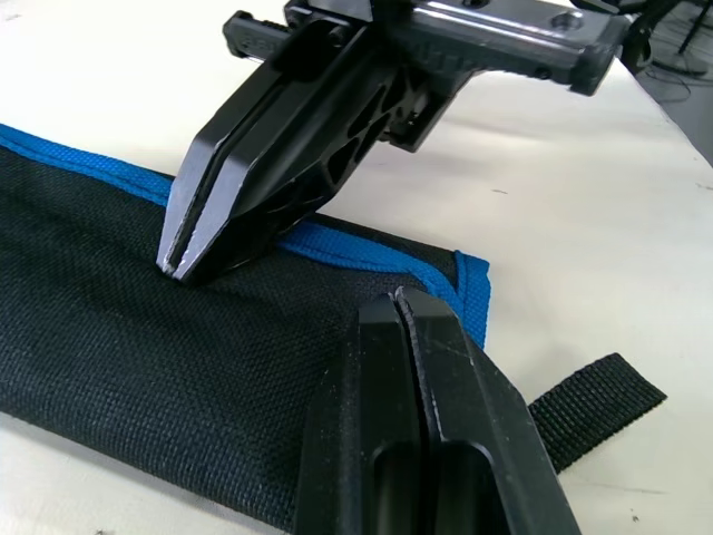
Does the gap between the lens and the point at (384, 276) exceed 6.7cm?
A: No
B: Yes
B
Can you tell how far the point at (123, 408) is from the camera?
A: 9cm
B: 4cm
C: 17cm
A
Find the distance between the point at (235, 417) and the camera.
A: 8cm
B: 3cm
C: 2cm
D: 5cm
A
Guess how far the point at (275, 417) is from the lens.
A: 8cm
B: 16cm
A
